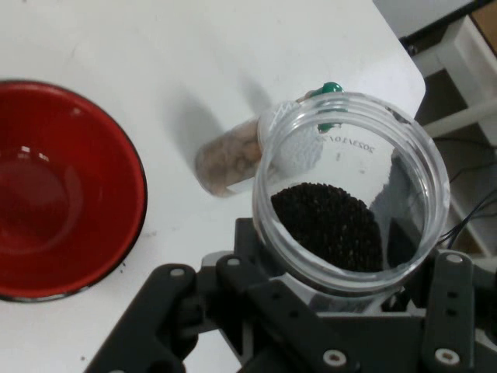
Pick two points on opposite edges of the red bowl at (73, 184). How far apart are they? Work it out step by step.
Real size ≈ 14.6 cm
Opposite edges: (73, 92), (73, 292)
Size in the image = 292 - 92 = 200 px
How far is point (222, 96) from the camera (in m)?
0.525
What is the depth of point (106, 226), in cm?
37.1
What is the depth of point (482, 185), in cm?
148.0
